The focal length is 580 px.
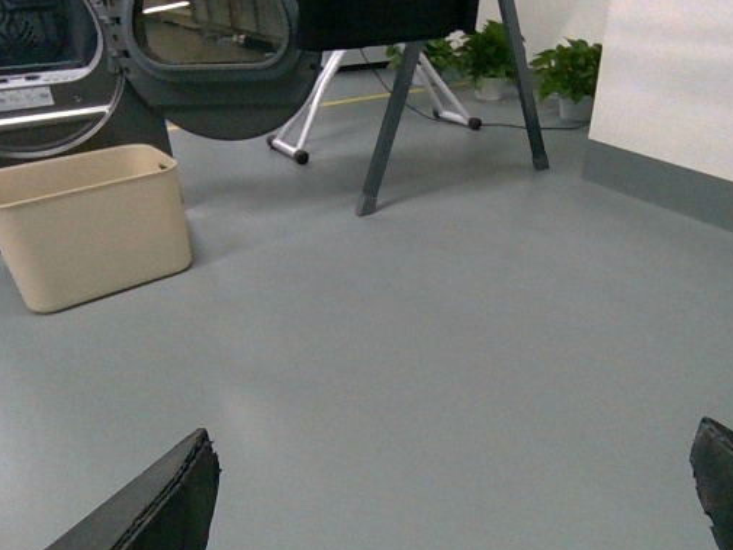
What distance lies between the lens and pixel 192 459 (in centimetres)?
9.0

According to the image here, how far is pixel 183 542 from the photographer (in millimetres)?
85

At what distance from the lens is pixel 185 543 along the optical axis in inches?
3.39

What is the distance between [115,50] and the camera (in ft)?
4.721

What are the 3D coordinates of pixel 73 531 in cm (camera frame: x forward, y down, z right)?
(7.3, 3.3, -3.7)

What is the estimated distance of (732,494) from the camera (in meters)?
0.084

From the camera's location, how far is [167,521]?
0.265 ft

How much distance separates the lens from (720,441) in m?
0.088

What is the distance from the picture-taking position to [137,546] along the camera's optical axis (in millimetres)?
74

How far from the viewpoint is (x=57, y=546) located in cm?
7.2
